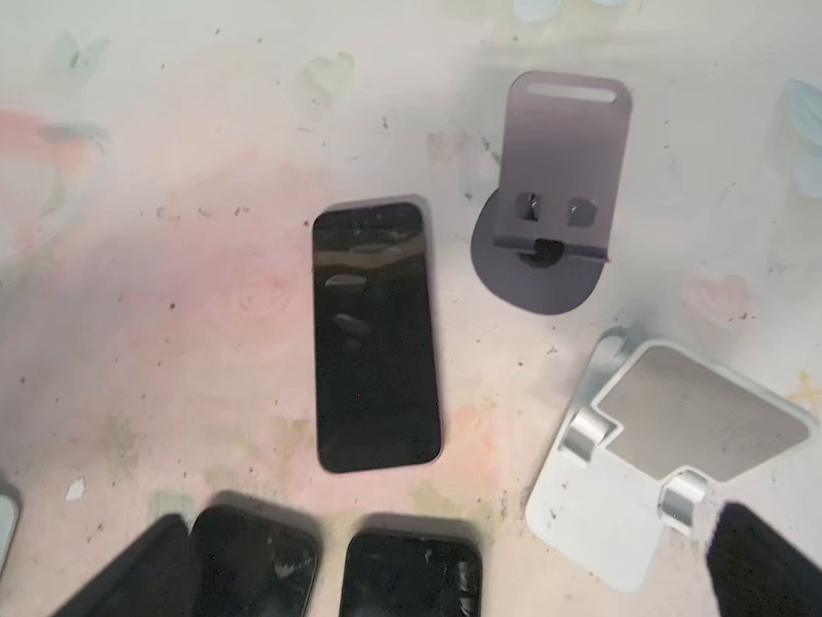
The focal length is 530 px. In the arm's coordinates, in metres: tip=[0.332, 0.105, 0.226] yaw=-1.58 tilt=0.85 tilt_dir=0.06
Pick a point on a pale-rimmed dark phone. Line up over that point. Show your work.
Pale-rimmed dark phone: pixel (371, 295)
Going straight down, the gripper lands at: (468, 485)
Error right in the image ≈ -0.056 m
Error up in the image ≈ 0.098 m
Image right, in the arm's axes = (cos(yaw), sin(yaw)) = (cos(-1.58), sin(-1.58)) = (-0.009, -1.000)
Image up, in the arm's axes = (-sin(yaw), cos(yaw)) = (1.000, -0.009)
Move = error right · image right + error up · image up = -0.056 · (-0.009, -1.000) + 0.098 · (1.000, -0.009) = (0.099, 0.055) m
New position = tip + move = (0.332, 0.105) + (0.099, 0.055) = (0.431, 0.160) m
Length of the move = √(0.099² + 0.055²) = 0.113 m
Lined up before moving (within 0.02 m)? 0.113 ≥ 0.02, so no
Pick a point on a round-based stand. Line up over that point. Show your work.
Round-based stand: pixel (543, 282)
Going straight down, the gripper lands at: (468, 485)
Error right in the image ≈ 0.049 m
Error up in the image ≈ 0.108 m
Image right, in the arm's axes = (cos(yaw), sin(yaw)) = (cos(-1.58), sin(-1.58)) = (-0.009, -1.000)
Image up, in the arm's axes = (-sin(yaw), cos(yaw)) = (1.000, -0.009)
Move = error right · image right + error up · image up = 0.049 · (-0.009, -1.000) + 0.108 · (1.000, -0.009) = (0.108, -0.050) m
New position = tip + move = (0.332, 0.105) + (0.108, -0.050) = (0.440, 0.055) m
Length of the move = √(0.108² + (-0.050)²) = 0.119 m
Lined up before moving (within 0.02 m)? 0.119 ≥ 0.02, so no
